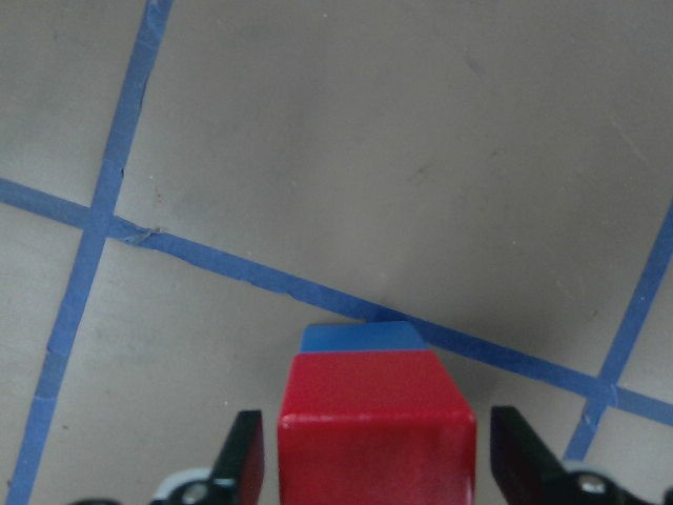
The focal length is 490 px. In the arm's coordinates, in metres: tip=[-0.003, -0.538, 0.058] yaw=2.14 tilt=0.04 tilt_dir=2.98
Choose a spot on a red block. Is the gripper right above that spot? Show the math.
Red block: pixel (374, 442)
Spot straight below the gripper: (375, 431)
Gap right in the image ≈ -0.004 m
Gap up in the image ≈ 0.012 m, ignoring height (the point only appears below the landing spot because of the viewpoint)
Image right, in the arm's axes = (cos(yaw), sin(yaw)) = (cos(2.14), sin(2.14)) = (-0.539, 0.842)
Image up, in the arm's axes = (-sin(yaw), cos(yaw)) = (-0.842, -0.539)
Move = gap right × image right + gap up × image up = -0.004 × (-0.539, 0.842) + 0.012 × (-0.842, -0.539) = (-0.008, -0.010) m
Target = tip + move = (-0.003, -0.538) + (-0.008, -0.010) = (-0.011, -0.548) m
Length of the move = √((-0.008)² + (-0.010)²) = 0.013 m
Lined up (within 0.02 m)? 0.013 < 0.02, so yes
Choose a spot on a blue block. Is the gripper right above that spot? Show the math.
Blue block: pixel (364, 336)
Spot straight below the gripper: (375, 431)
Gap right in the image ≈ -0.001 m
Gap up in the image ≈ 0.023 m
Image right, in the arm's axes = (cos(yaw), sin(yaw)) = (cos(2.14), sin(2.14)) = (-0.539, 0.842)
Image up, in the arm's axes = (-sin(yaw), cos(yaw)) = (-0.842, -0.539)
Move = gap right × image right + gap up × image up = -0.001 × (-0.539, 0.842) + 0.023 × (-0.842, -0.539) = (-0.019, -0.013) m
Target = tip + move = (-0.003, -0.538) + (-0.019, -0.013) = (-0.022, -0.551) m
Length of the move = √((-0.019)² + (-0.013)²) = 0.023 m
Lined up (within 0.02 m)? 0.023 ≥ 0.02, so no
